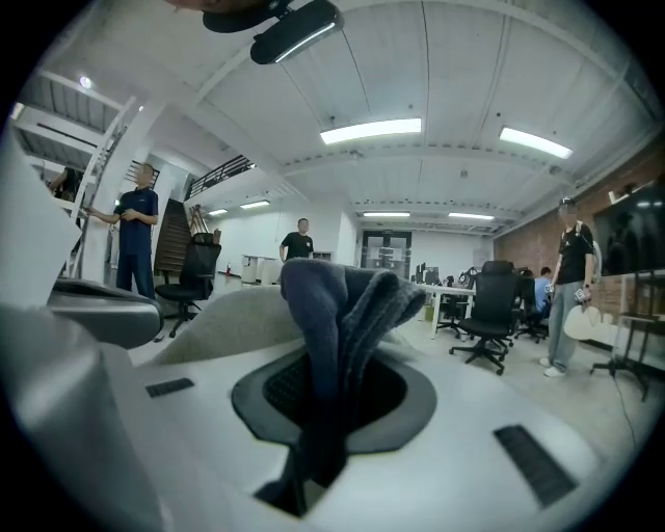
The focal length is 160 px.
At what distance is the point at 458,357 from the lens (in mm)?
1351

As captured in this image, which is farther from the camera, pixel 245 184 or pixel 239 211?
pixel 239 211

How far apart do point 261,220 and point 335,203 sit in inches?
95.47

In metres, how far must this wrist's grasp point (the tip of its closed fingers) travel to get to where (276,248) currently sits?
4.398

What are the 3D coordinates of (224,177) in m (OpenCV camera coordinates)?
(-3.703, -2.849, 4.204)

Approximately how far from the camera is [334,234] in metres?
3.641

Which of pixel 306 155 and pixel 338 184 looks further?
pixel 338 184

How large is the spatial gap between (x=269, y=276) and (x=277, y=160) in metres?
2.678

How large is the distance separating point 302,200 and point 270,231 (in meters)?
1.301

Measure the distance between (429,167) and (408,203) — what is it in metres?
1.514

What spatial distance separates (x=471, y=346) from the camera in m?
1.578

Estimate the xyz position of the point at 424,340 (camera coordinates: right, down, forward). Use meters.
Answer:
(1.287, 1.135, 1.980)

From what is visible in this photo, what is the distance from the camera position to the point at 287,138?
2.093 metres

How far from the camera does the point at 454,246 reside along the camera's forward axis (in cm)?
433.4

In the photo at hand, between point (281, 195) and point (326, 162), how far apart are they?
2240 mm

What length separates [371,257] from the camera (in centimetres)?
517.5

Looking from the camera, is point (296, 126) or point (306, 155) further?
point (306, 155)

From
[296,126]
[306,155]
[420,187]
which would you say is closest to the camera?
[296,126]

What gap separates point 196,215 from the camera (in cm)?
418.2

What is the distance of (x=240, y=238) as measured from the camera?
4.765m

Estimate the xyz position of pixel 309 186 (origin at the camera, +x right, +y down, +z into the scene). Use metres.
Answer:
(-0.671, -1.888, 3.637)

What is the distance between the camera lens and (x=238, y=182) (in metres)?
3.448

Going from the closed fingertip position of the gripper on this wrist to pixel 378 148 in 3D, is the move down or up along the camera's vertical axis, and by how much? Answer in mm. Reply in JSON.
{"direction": "up", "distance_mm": 1892}

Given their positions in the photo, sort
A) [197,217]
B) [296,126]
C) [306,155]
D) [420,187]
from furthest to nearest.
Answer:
[197,217] → [420,187] → [306,155] → [296,126]

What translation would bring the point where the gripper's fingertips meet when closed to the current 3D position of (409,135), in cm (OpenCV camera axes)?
(106.8, -188.6, 166.6)

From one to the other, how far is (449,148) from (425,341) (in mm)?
2894

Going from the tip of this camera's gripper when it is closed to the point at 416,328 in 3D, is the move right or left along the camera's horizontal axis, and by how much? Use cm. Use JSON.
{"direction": "right", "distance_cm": 144.8}
